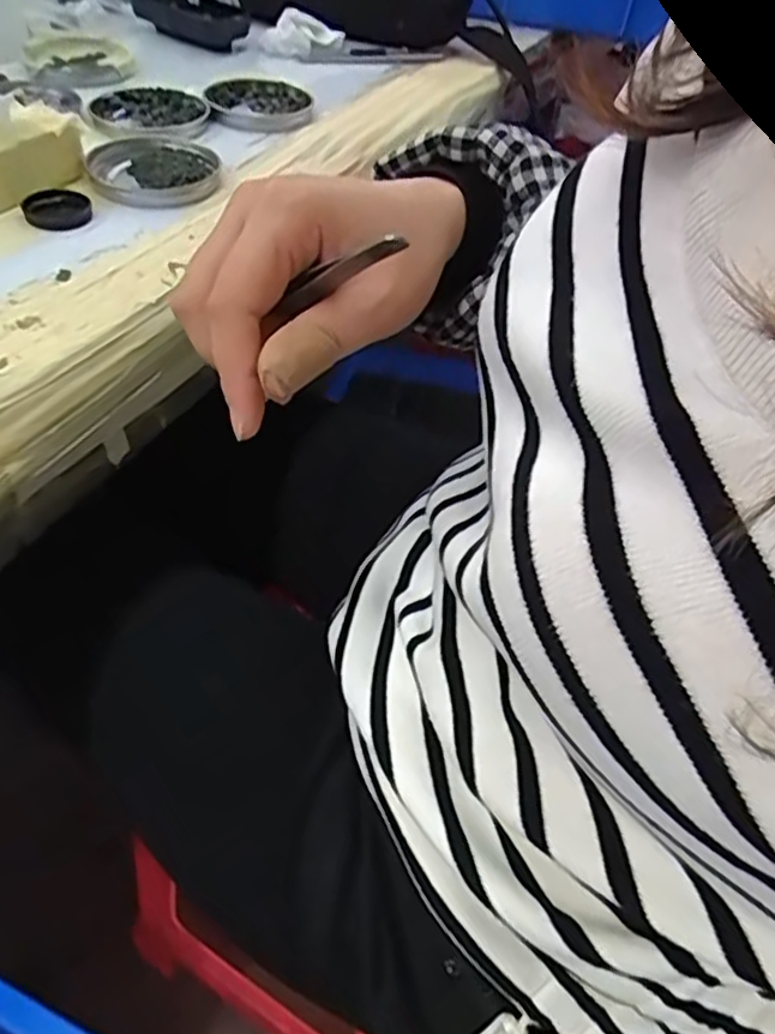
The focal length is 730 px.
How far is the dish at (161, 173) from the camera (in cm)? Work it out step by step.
Opposite edges: (85, 172), (221, 172)
Real size ≈ 8.4 cm
Size in pixels = 221 − 85 = 136 px
Distance = focal length × real size / size in pixels = 730 × 8.4 / 136 = 45.1 cm
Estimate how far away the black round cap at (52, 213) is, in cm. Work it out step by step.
Opposite edges: (21, 210), (92, 210)
Real size ≈ 4.0 cm
Size in pixels = 92 − 21 = 71 px
Distance = focal length × real size / size in pixels = 730 × 4.0 / 71 = 41.1 cm
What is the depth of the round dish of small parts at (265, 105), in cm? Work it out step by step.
Opposite edges: (204, 97), (313, 111)
Real size ≈ 8.3 cm
Size in pixels = √((313 − 204)² + (111 − 97)²) = 110 px
Distance = focal length × real size / size in pixels = 730 × 8.3 / 110 = 55.1 cm
